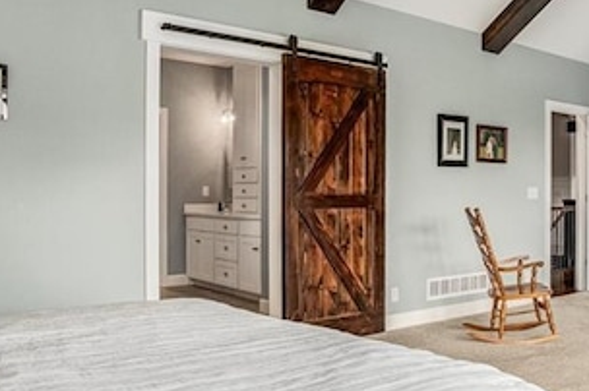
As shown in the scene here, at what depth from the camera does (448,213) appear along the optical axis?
5.55 meters

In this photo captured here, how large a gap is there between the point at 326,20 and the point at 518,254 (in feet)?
10.1

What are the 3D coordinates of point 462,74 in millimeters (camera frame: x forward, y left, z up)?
(5641, -1560, 1129)

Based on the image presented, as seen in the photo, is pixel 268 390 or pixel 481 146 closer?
pixel 268 390

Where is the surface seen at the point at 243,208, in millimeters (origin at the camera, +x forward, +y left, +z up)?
(6861, 506, -132)

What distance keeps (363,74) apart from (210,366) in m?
3.72

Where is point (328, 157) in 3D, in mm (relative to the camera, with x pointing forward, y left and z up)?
(4773, -273, 287)

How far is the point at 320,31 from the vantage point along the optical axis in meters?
4.81

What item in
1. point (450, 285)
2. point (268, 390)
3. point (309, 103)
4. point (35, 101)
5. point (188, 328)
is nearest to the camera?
point (268, 390)

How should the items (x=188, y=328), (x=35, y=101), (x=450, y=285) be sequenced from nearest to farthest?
(x=188, y=328) → (x=35, y=101) → (x=450, y=285)

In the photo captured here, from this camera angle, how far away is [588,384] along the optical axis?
341 cm

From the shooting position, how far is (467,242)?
566 cm

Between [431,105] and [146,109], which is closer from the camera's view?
[146,109]

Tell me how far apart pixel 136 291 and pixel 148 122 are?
1029 millimetres

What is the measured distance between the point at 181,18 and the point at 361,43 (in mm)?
1484

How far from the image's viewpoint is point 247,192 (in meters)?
6.81

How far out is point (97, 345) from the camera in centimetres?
182

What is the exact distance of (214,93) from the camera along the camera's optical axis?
832cm

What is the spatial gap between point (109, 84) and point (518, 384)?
325cm

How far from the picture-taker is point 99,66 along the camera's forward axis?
155 inches

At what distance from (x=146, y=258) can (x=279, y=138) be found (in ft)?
4.24

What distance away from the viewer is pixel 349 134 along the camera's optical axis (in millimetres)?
4895
